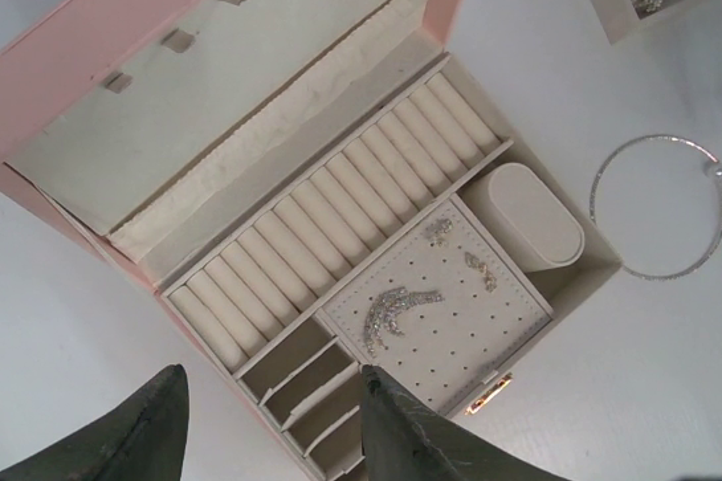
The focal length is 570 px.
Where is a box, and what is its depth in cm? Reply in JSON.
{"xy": [245, 134], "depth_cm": 29.4}
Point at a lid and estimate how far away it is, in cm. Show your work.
Position in the image: (534, 213)
Opposite edges: (493, 173), (577, 256)
Size in the image = sqrt((577 - 493)^2 + (256 - 173)^2) = 118 px
True size ≈ 7.0 cm
Distance from the camera = focal length * true size / size in the image = 570 * 7.0 / 118 = 33.8 cm
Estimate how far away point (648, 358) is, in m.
0.426
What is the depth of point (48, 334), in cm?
39.8
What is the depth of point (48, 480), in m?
0.076
